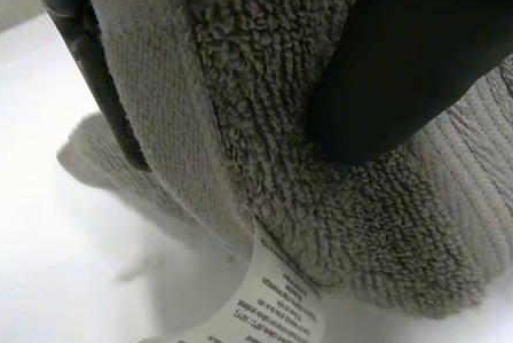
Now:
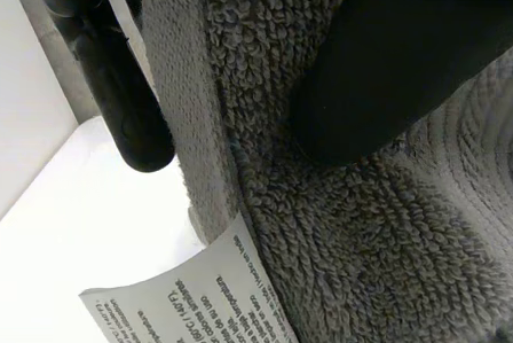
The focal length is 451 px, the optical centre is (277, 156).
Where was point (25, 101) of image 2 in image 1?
out of view
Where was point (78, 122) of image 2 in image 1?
out of view
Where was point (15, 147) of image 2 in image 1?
out of view
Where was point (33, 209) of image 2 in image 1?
out of view
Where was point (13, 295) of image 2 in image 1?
out of view
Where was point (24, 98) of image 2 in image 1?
out of view
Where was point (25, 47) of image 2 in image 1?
out of view
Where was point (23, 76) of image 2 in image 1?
out of view
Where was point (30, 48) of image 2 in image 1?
out of view
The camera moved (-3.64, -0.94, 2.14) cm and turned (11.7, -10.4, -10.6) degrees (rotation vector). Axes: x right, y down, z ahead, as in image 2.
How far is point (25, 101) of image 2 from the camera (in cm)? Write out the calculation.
In image 1: out of view, so can't triangulate
Estimated depth ≈ 57.0 cm
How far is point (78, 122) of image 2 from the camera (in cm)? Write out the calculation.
In image 1: out of view, so can't triangulate
Estimated depth ≈ 72.2 cm
